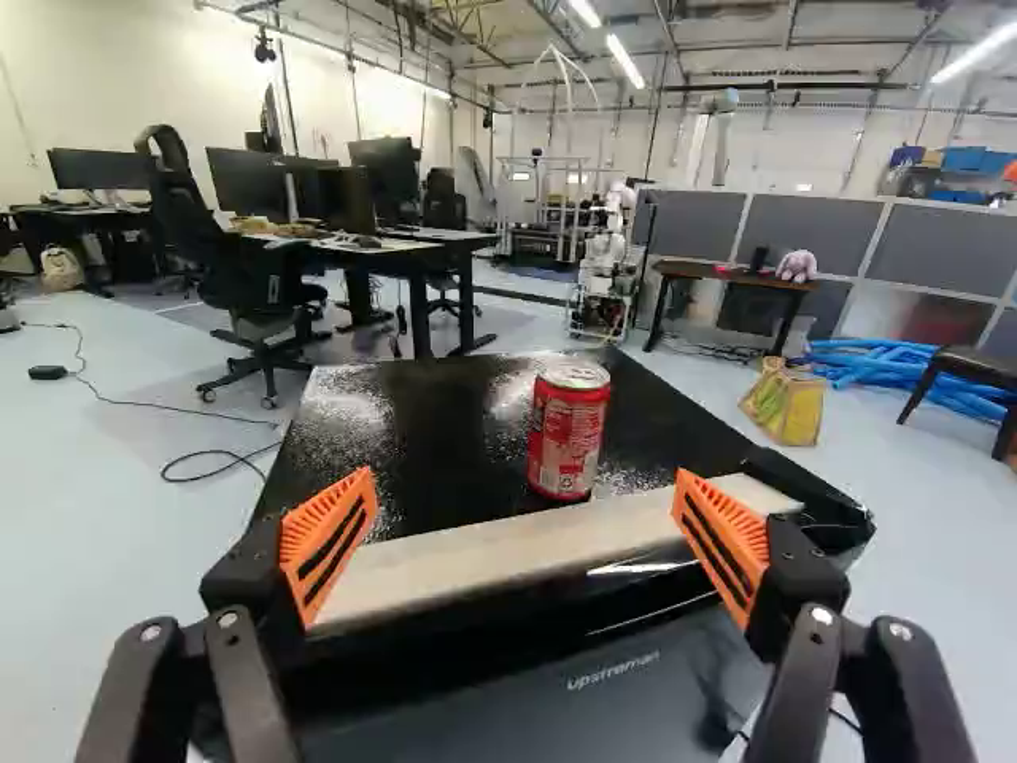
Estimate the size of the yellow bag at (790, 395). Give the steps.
Physical size ≈ 37.8 cm
Endpoints: (770, 437), (803, 371)
Size in pixels = √((803 - 770)² + (437 - 371)²) = 74 px
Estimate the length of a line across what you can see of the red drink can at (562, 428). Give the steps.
Physical size ≈ 5.5 cm
Endpoints: (530, 425), (602, 433)
Size in pixels = √((602 - 530)² + (433 - 425)²) = 72 px
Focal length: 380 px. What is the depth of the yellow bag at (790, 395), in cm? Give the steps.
Distance from the camera = focal length × physical size / size in pixels = 380 × 37.8 / 74 = 194.1 cm
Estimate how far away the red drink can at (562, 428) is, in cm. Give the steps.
Distance from the camera = focal length × physical size / size in pixels = 380 × 5.5 / 72 = 29.0 cm
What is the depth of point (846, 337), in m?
2.931
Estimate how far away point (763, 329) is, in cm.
306.5
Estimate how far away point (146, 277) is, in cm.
408.4
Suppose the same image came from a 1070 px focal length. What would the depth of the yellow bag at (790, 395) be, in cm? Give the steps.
Distance from the camera = focal length × physical size / size in pixels = 1070 × 37.8 / 74 = 546.6 cm
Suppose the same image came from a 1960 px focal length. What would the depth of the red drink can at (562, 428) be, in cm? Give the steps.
Distance from the camera = focal length × physical size / size in pixels = 1960 × 5.5 / 72 = 149.7 cm
